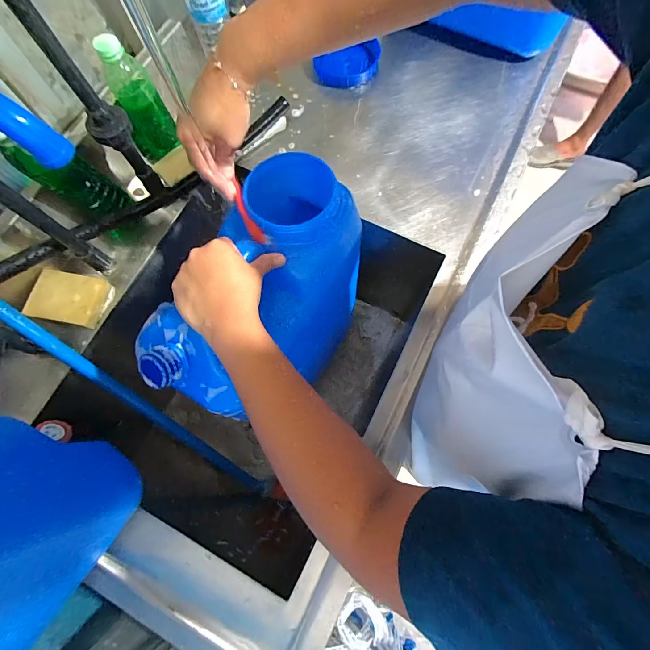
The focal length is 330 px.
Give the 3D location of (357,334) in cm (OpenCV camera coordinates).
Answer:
(8.3, 2.3, 85.0)

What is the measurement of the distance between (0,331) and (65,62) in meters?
0.335

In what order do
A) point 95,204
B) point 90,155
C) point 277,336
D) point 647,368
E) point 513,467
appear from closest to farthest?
1. point 647,368
2. point 513,467
3. point 277,336
4. point 95,204
5. point 90,155

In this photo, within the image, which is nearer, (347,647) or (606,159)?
(606,159)

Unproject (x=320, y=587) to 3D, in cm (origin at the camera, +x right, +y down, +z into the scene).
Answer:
(-0.6, 32.4, 40.8)

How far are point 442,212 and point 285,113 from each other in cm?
33.7

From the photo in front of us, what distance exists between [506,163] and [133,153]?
0.589 meters

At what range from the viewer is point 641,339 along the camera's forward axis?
152 mm

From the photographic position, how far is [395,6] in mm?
260

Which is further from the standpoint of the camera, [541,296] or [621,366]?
[541,296]

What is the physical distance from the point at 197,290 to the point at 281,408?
0.443 ft

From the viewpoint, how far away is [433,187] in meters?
0.558

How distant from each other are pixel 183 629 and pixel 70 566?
0.153 meters

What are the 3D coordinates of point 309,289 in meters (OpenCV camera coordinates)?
(-0.019, -0.045, 0.414)

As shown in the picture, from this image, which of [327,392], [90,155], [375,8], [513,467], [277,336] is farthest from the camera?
[327,392]

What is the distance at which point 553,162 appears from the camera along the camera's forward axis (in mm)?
1517

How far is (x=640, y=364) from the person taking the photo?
0.488 ft

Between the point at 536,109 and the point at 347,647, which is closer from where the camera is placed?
the point at 347,647

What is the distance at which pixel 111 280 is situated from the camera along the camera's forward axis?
0.536 meters

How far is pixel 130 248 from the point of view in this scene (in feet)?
1.773

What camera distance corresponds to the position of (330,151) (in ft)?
1.893

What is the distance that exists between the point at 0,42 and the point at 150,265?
30.6 centimetres

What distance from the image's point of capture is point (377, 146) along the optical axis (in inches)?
22.88
